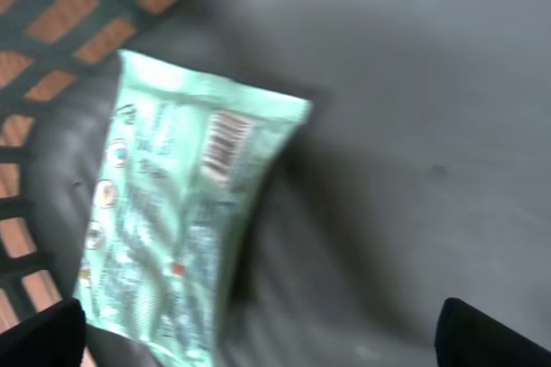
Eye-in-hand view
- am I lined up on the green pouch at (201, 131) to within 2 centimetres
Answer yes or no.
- no
